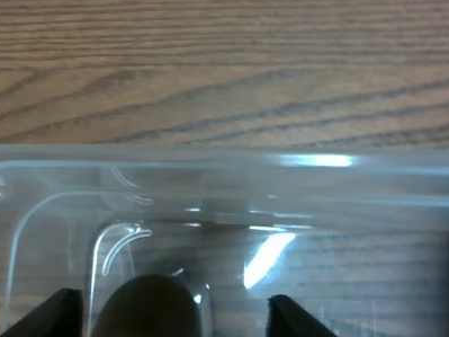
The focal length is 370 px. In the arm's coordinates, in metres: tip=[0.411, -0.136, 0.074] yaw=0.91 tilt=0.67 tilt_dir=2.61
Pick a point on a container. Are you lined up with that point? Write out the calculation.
Container: pixel (325, 228)
Where the gripper would land, going straight down: (189, 286)
Gap right in the picture: about 0.064 m
Gap up in the picture: about 0.027 m
Picture right, in the arm's axes = (cos(yaw), sin(yaw)) = (cos(0.91), sin(0.91)) = (0.614, 0.790)
Picture up, in the arm's axes = (-sin(yaw), cos(yaw)) = (-0.790, 0.614)
Move = gap right * picture right + gap up * picture up = 0.064 * (0.614, 0.790) + 0.027 * (-0.790, 0.614) = (0.018, 0.067) m
New position = tip + move = (0.411, -0.136) + (0.018, 0.067) = (0.429, -0.069) m
Length of the move = sqrt(0.018^2 + 0.067^2) = 0.069 m
Lined up (within 0.02 m)? 0.069 >= 0.02, so no
